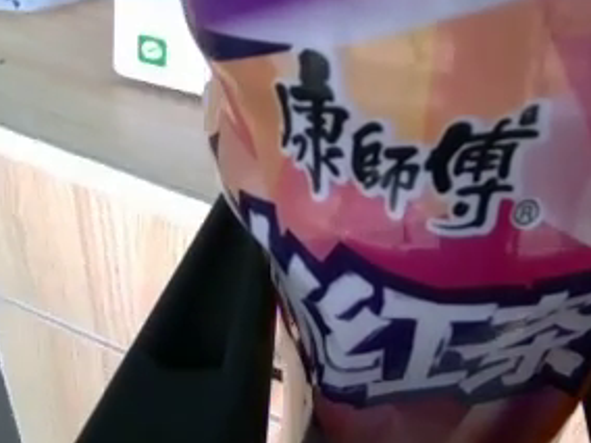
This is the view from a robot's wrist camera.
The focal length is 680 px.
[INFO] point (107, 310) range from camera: 42 cm
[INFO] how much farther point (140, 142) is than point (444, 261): 30 cm
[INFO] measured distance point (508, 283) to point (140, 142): 32 cm
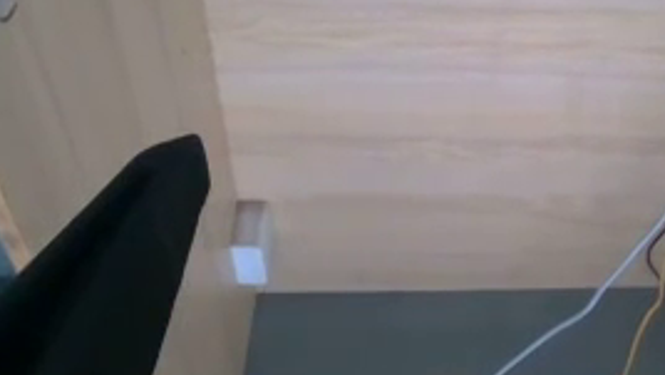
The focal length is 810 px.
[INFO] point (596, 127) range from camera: 100 cm
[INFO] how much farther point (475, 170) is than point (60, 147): 55 cm
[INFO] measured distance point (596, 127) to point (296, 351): 51 cm
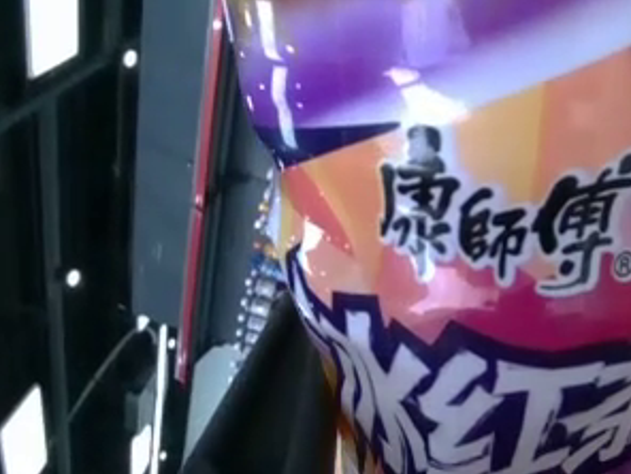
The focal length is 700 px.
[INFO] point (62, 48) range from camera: 391 cm
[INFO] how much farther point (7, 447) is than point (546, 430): 424 cm
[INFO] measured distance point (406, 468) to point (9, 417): 466 cm
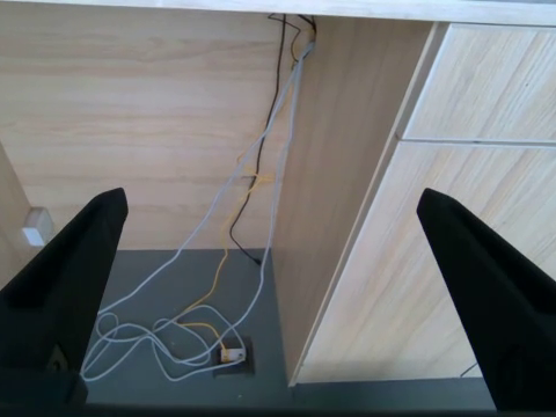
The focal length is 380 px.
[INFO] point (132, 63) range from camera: 82 cm
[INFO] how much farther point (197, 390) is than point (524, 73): 59 cm
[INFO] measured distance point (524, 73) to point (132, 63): 71 cm
